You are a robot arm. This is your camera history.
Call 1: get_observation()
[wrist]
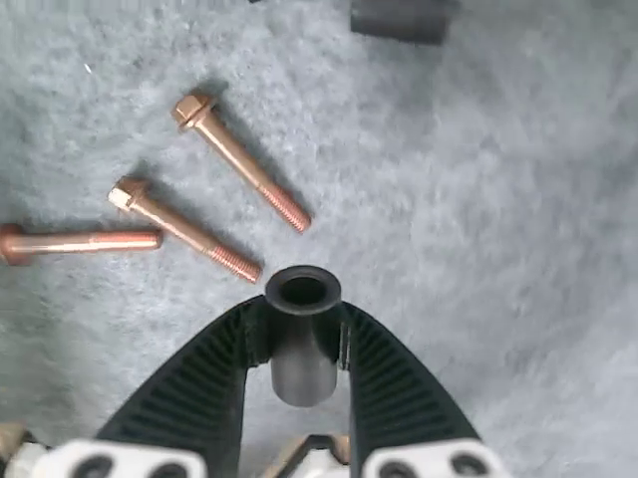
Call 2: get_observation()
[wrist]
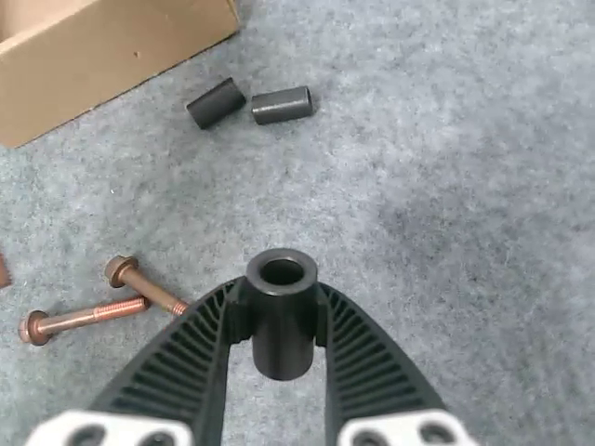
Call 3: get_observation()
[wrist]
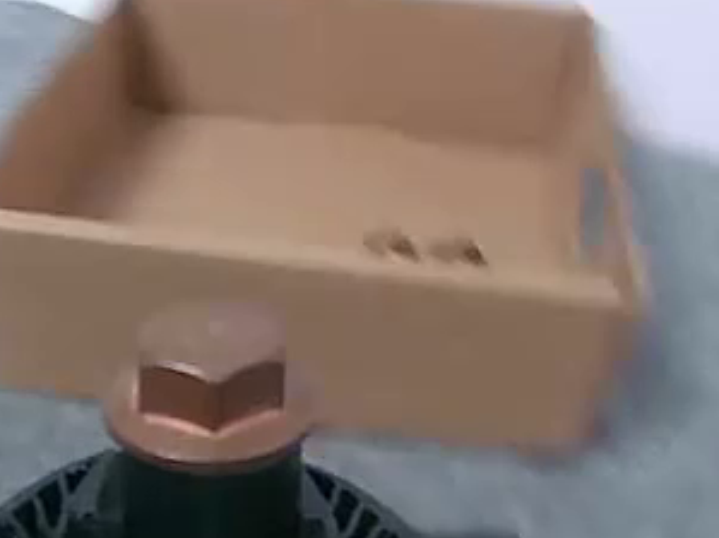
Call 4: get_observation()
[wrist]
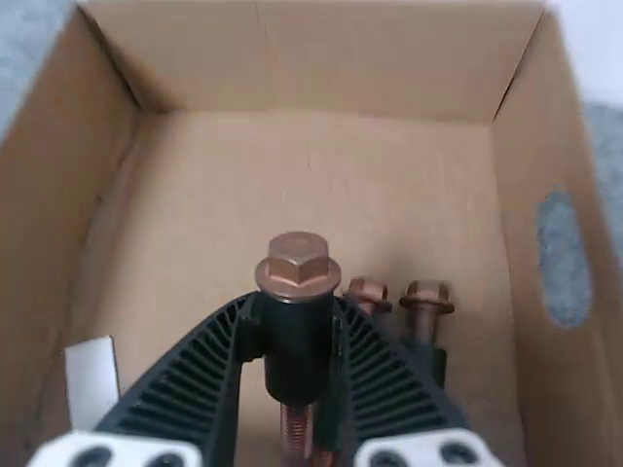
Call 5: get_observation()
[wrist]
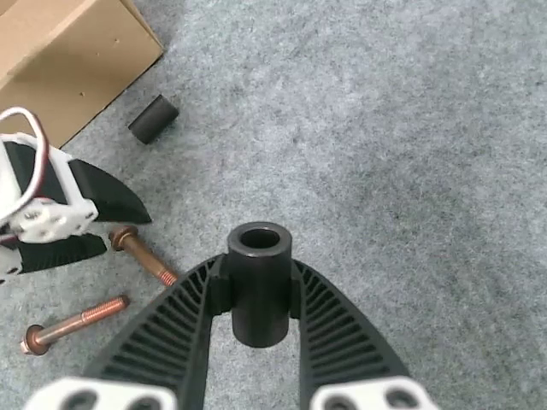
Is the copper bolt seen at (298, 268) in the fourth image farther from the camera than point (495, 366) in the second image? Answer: no
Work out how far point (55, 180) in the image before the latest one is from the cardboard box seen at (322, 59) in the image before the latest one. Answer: about 129 mm
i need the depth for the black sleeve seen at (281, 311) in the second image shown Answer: about 113 mm
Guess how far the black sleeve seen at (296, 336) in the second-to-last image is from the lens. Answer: about 114 mm
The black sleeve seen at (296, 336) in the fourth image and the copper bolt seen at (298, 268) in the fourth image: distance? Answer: about 20 mm
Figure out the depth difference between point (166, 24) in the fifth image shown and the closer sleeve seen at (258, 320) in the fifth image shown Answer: about 199 mm
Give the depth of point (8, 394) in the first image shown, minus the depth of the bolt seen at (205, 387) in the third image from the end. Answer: 153 mm
